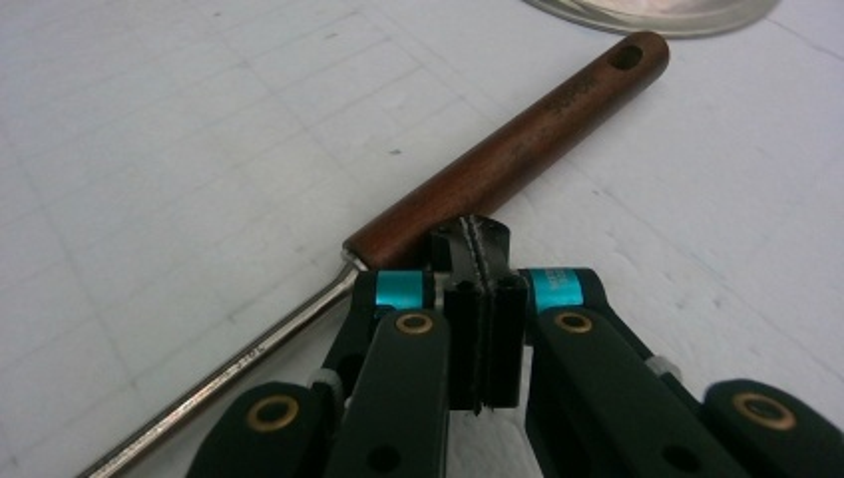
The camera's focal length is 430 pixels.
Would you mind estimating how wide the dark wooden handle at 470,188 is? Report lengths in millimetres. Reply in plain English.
Roughly 17 mm.

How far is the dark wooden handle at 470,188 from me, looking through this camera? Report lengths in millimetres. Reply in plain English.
It's roughly 107 mm from the lens.

